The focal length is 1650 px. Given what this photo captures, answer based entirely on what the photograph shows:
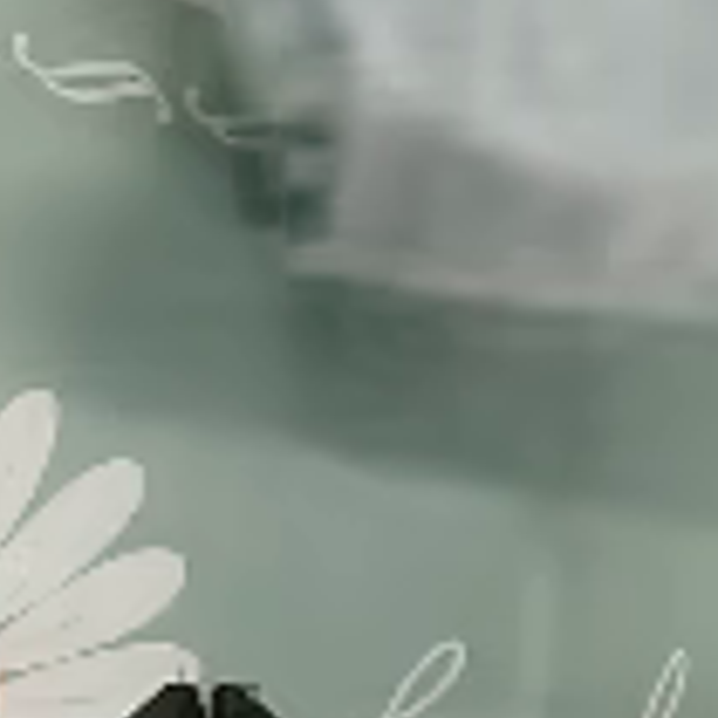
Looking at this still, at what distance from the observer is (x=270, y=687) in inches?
12.28

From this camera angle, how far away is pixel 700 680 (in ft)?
1.241

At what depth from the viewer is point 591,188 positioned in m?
0.362

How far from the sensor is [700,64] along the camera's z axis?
0.382 m

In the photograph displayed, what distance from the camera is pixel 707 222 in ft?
1.253

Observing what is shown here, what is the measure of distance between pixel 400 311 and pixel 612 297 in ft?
0.187

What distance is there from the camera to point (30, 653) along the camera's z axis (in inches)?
11.17

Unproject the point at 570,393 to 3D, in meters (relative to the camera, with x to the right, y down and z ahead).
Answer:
(0.045, 0.008, 0.358)

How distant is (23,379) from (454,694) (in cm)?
11.5

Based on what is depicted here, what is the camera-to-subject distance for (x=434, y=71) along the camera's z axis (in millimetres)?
339

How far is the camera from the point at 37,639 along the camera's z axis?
0.285 m

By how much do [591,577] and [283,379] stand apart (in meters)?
0.090

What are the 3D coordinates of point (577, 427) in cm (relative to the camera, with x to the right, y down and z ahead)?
(4.7, 1.5, 35.9)

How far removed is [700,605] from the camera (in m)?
0.379

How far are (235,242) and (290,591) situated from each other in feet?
0.222

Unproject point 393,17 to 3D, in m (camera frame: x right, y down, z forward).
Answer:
(0.006, -0.068, 0.334)

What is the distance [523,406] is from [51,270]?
0.363 ft
